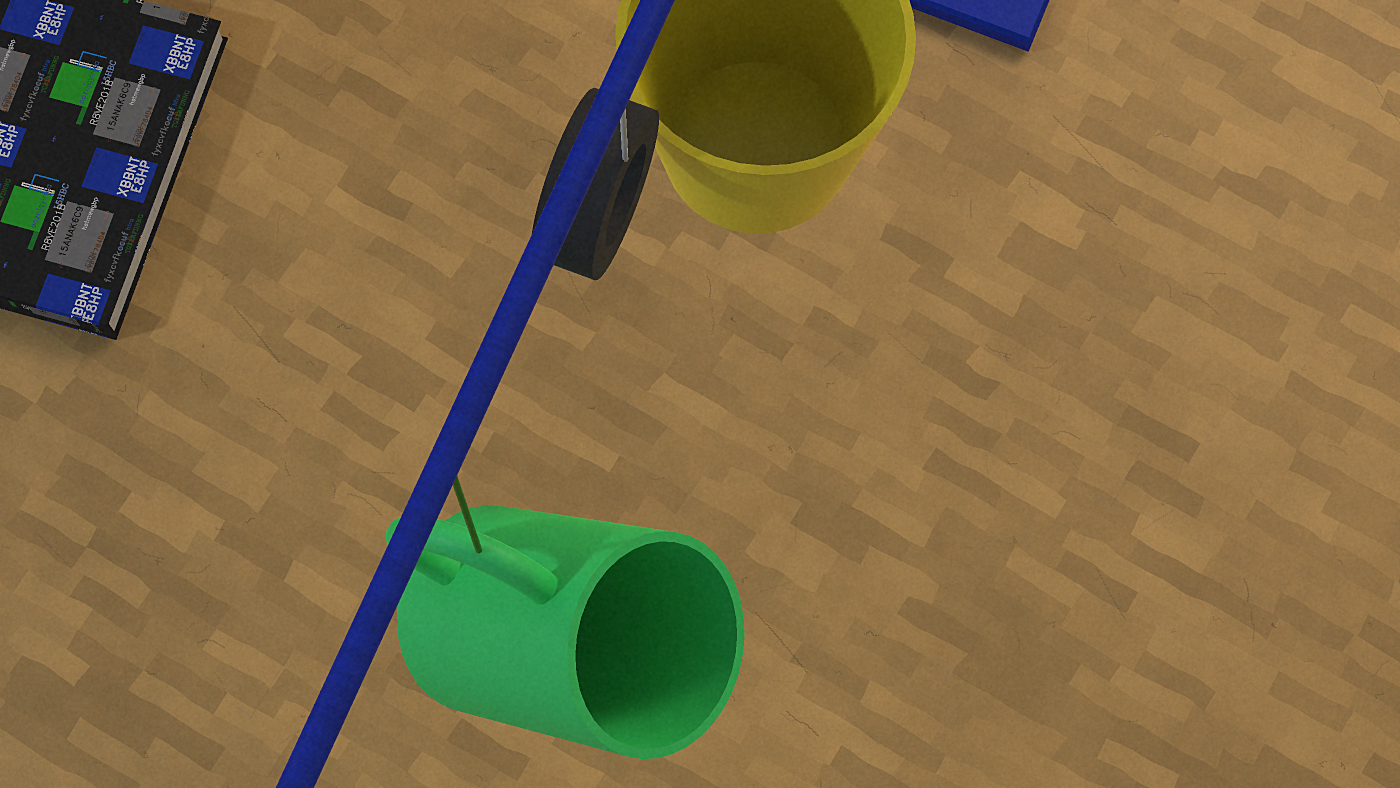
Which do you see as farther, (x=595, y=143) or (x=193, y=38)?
(x=193, y=38)

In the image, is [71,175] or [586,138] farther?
[71,175]

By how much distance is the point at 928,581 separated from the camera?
1.05 metres

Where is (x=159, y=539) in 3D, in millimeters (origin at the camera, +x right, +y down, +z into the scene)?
(-238, 64, 1053)

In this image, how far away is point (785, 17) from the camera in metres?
0.79

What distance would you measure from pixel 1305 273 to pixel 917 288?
0.18m

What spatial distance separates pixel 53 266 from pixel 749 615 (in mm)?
348

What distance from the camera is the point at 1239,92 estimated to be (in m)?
1.12

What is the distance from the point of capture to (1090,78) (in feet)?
3.68

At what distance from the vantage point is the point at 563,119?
1.11m

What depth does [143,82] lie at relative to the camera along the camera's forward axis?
1.10 m

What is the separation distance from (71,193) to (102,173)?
0.054ft

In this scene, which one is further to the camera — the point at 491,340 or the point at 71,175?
the point at 71,175

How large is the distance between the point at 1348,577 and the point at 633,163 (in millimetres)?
484

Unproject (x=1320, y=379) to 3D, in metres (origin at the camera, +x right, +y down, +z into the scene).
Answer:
(0.280, -0.007, 1.079)

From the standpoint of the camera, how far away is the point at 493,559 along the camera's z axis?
68.4 cm

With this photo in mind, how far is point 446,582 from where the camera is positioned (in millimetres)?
735
